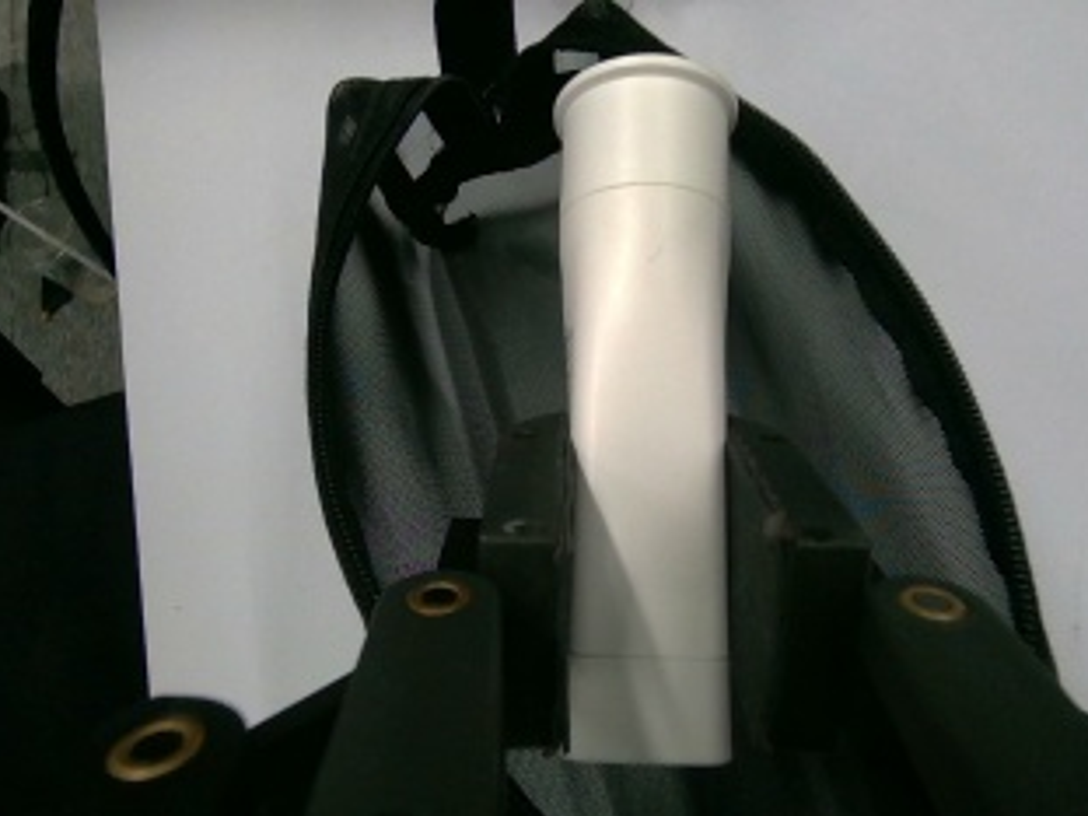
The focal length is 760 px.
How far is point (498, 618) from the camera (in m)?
0.068
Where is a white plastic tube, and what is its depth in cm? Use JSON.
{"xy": [641, 316], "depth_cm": 10.2}
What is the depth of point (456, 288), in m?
0.204
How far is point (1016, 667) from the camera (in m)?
0.061
